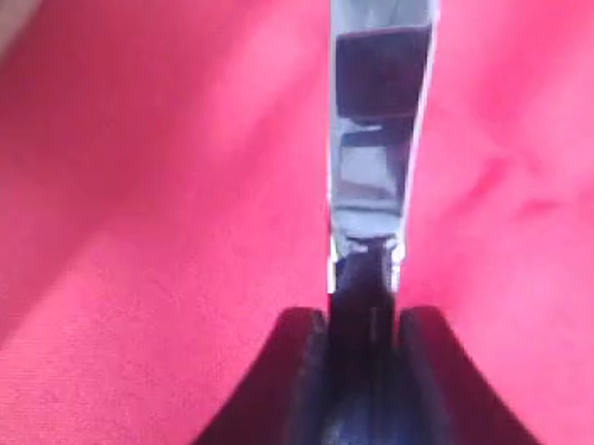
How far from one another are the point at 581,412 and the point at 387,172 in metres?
0.080

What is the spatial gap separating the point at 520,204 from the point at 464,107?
20 millimetres

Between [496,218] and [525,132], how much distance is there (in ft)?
0.052

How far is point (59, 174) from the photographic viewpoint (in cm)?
13.9

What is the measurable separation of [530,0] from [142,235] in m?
0.076

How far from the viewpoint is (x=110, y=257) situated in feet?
0.468

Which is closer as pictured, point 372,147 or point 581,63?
point 372,147

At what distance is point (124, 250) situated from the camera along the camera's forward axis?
14.2 centimetres

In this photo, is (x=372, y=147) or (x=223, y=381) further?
(x=223, y=381)

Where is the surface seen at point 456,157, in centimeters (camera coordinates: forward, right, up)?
(14.0, 2.7, 1.1)

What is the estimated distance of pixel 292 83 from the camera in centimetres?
13.6

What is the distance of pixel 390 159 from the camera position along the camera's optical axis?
9.7 cm

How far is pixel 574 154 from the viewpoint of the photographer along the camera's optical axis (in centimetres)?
14.1

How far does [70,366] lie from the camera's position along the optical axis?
5.79 inches

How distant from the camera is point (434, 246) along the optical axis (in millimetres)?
144

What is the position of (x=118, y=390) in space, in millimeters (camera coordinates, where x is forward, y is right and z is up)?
(148, -30, -28)

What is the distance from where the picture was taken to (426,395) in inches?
3.65

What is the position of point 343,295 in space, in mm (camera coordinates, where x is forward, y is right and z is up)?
(105, 6, -9)

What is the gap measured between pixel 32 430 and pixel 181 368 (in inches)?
1.06
